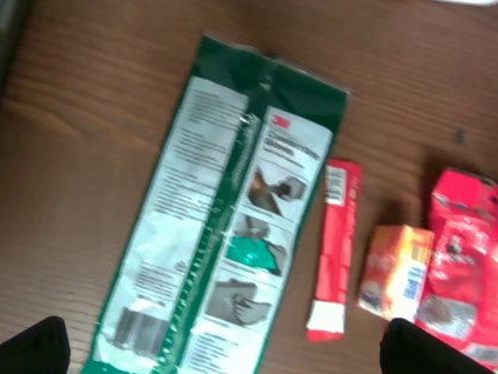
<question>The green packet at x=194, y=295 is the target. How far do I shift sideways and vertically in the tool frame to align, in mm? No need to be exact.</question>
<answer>Left 22 mm and down 128 mm.</answer>
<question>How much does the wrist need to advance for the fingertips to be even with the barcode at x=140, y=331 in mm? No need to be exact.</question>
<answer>153 mm.</answer>
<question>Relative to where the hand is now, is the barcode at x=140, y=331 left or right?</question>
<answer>Left.</answer>
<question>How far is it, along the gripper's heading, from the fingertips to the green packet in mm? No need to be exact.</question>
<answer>171 mm.</answer>
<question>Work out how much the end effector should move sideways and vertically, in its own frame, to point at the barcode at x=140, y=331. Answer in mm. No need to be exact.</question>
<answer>Left 64 mm and down 148 mm.</answer>
